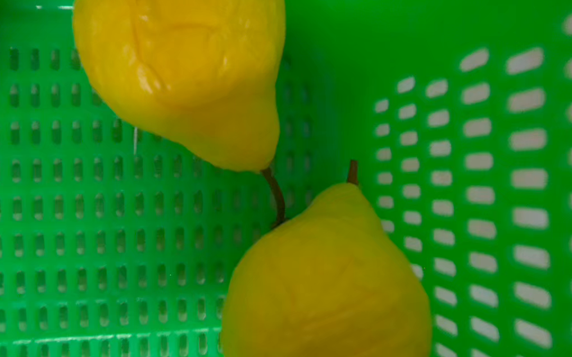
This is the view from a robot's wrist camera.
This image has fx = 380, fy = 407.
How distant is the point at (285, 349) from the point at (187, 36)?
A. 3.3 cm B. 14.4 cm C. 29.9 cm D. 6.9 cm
D
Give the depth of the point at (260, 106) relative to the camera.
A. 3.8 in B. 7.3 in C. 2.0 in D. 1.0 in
A
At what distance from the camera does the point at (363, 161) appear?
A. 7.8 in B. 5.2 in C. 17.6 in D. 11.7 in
B
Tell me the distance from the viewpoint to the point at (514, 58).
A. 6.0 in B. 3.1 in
B
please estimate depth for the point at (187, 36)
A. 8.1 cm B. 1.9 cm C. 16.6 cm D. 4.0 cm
A
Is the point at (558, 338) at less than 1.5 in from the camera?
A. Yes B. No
B
